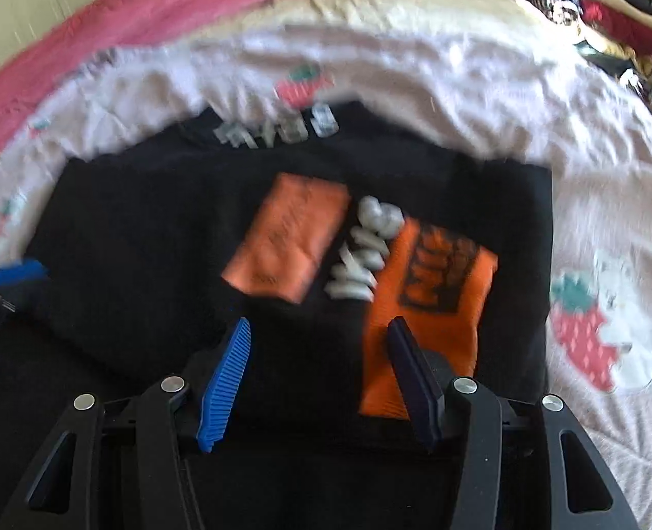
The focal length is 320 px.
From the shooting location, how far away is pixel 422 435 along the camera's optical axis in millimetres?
71

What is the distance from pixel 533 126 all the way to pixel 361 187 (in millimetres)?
171

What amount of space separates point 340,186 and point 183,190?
9.9cm

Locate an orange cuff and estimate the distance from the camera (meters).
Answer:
[429,298], 0.129 meters

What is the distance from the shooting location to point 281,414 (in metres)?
0.114

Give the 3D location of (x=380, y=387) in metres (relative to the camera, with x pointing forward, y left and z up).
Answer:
(0.116, -0.021, -0.048)

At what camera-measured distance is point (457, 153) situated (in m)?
0.188

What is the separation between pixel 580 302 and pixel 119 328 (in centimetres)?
24.5

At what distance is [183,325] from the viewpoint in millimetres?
132

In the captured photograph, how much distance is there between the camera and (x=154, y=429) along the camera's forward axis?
0.058 m

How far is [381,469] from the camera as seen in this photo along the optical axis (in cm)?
10.9

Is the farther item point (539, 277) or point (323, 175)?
point (323, 175)

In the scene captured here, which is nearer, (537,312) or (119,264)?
(537,312)

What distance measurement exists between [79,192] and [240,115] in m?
0.153

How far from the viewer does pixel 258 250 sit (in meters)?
0.152

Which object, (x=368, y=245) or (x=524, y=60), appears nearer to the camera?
(x=368, y=245)

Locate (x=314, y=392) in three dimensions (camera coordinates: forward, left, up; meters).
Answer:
(0.114, 0.004, -0.049)

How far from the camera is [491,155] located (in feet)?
0.620
